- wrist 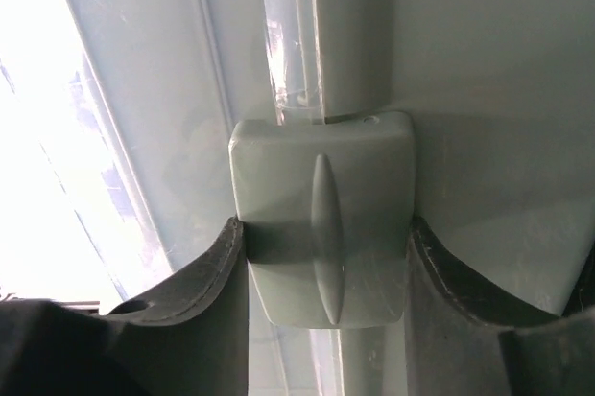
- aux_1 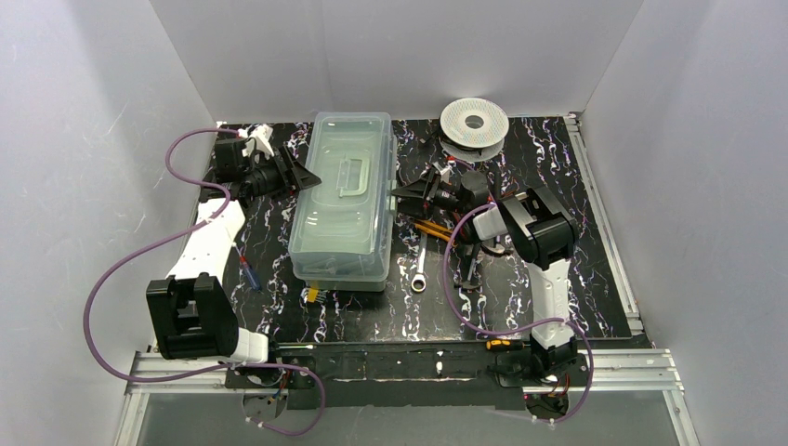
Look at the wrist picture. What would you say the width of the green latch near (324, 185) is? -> Roughly 5.0cm
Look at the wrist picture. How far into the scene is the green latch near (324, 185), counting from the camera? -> Roughly 11.8cm
